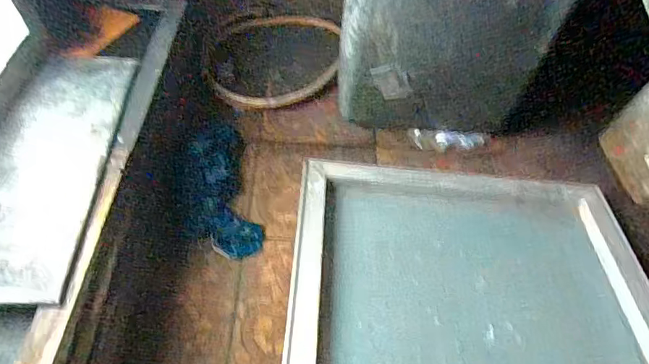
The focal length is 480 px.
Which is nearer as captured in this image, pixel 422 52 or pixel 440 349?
pixel 440 349

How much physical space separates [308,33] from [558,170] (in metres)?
0.572

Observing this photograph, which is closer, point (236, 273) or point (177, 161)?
point (236, 273)

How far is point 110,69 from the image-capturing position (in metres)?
0.669

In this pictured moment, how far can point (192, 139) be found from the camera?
0.779 m

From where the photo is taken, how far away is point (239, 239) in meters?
0.671

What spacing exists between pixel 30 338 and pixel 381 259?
41.1 cm

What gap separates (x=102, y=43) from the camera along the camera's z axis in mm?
742

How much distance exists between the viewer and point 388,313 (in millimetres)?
589

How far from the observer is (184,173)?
72.5 centimetres

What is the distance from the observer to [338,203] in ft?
2.307

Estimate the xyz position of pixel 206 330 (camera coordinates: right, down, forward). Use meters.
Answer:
(-0.144, 0.182, 0.581)

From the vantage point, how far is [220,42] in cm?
95.8

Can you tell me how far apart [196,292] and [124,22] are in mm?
464

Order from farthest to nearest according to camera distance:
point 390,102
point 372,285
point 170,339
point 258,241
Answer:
point 390,102 > point 258,241 > point 372,285 > point 170,339

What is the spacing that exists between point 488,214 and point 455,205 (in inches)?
2.02

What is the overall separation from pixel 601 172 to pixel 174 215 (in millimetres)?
709

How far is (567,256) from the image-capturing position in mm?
690

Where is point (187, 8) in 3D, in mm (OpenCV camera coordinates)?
(-260, -328, 895)

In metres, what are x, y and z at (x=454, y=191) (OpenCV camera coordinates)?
(0.208, 0.014, 0.763)

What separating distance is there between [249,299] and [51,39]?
468mm

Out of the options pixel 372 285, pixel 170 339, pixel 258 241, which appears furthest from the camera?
pixel 258 241
